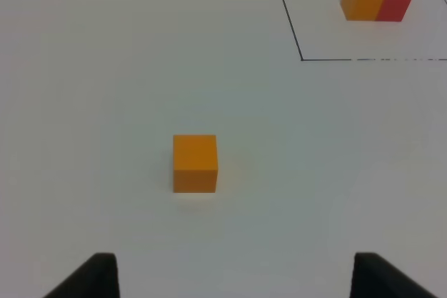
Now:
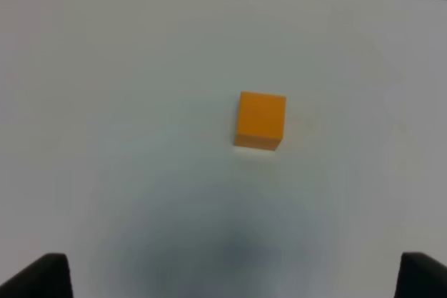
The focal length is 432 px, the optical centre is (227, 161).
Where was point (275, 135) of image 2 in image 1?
[211, 167]
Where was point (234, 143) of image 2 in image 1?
[174, 188]
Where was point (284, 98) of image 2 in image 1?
[214, 136]
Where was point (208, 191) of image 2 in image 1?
[152, 235]
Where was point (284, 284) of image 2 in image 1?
out of view
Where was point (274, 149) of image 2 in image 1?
[214, 187]
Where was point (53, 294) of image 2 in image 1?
on the gripper
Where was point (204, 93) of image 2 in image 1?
[140, 151]
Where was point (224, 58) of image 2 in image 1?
[156, 121]
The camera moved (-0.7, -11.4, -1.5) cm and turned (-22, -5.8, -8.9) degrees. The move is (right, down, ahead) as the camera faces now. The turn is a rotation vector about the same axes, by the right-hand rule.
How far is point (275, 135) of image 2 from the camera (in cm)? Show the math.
In image 1: (211, 167)
Lens distortion: small
Without the rotation = (211, 167) rotated by (22, 5.8, 8.9) degrees = (268, -5)
Disparity in y = -5 - 135 = -140 px
Pixels from centre = -5 - 161 = -166 px
Depth = (focal length × move down - pixels from centre × move ahead) / disparity = (432 × (-11.4) - (-166) × (-1.5)) / (-140) = (-4924.8 - 249) / (-140) = -5173.8 / (-140) = 37.0 cm
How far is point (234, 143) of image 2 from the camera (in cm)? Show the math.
In image 1: (174, 188)
Lens distortion: small
Without the rotation = (174, 188) rotated by (22, 5.8, 8.9) degrees = (226, 12)
Disparity in y = 12 - 143 = -131 px
Pixels from centre = 12 - 161 = -149 px
Depth = (focal length × move down - pixels from centre × move ahead) / disparity = (432 × (-11.4) - (-149) × (-1.5)) / (-131) = (-4924.8 - 223.5) / (-131) = -5148.3 / (-131) = 39.3 cm
